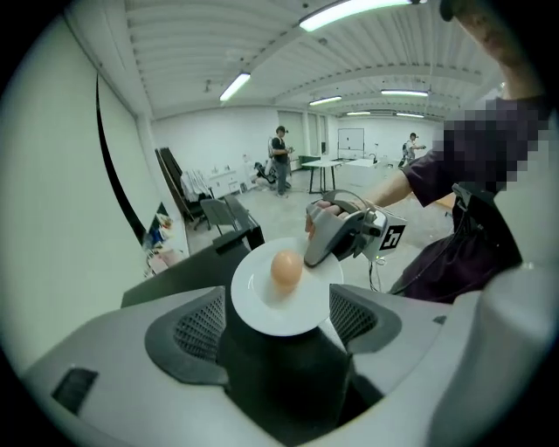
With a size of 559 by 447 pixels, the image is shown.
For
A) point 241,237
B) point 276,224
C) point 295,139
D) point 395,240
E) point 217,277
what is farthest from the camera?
point 295,139

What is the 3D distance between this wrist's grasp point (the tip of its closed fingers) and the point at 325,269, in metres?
0.073

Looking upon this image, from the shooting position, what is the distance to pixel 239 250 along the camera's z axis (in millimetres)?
292

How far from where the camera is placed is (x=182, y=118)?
2358 mm

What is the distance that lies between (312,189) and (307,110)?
405.4 centimetres

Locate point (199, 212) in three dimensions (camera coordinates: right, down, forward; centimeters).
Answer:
(-182.8, -24.9, 281.2)

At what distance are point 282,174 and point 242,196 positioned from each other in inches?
53.94

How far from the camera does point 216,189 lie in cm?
338.2

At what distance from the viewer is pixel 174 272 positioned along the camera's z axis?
0.253m

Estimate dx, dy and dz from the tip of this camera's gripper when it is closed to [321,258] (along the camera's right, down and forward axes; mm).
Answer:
(50, -6, 56)

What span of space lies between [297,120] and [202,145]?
3.907 m

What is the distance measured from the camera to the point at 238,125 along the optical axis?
3302mm

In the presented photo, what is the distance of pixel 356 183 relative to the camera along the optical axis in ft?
11.491

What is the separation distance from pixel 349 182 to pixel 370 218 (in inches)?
162.01

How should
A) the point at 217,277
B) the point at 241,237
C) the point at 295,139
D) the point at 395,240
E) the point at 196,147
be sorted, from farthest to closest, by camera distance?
the point at 295,139 → the point at 196,147 → the point at 241,237 → the point at 217,277 → the point at 395,240

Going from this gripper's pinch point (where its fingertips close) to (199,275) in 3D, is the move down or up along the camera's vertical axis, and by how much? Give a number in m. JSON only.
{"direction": "down", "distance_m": 0.056}

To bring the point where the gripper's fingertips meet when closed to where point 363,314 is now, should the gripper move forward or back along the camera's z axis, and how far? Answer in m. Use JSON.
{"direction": "back", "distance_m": 0.056}

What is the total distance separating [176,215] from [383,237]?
3400mm

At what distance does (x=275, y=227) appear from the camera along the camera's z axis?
2.239 metres

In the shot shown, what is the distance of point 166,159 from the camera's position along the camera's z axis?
210.9 centimetres

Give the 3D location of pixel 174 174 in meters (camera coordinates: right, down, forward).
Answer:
(-2.221, -1.053, 2.306)

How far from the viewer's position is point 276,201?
10.139 ft

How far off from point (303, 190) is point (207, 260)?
3354mm

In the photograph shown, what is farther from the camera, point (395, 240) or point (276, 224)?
point (276, 224)

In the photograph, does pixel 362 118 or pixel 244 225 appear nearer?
pixel 244 225

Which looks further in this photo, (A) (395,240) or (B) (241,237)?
(B) (241,237)

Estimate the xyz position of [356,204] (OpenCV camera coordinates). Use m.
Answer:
(0.125, -0.029, 0.190)
